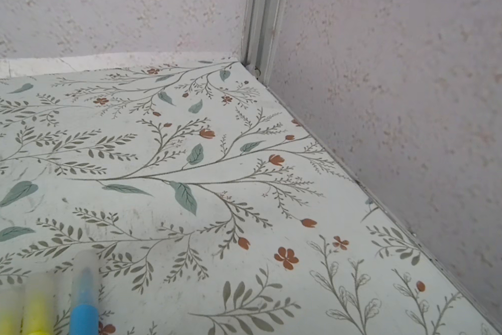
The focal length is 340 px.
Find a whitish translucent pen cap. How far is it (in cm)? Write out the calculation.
Position in the image: (86, 281)
Opposite edges: (84, 304), (88, 250)
Span in the image = √((88 − 84)² + (304 − 250)²) = 54 px
Physical span ≈ 3.3 cm
Distance from the camera = focal length × physical span / span in the image = 340 × 3.3 / 54 = 20.8 cm
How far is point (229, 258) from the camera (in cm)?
23.4
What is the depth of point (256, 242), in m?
0.247
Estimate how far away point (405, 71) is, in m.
0.312
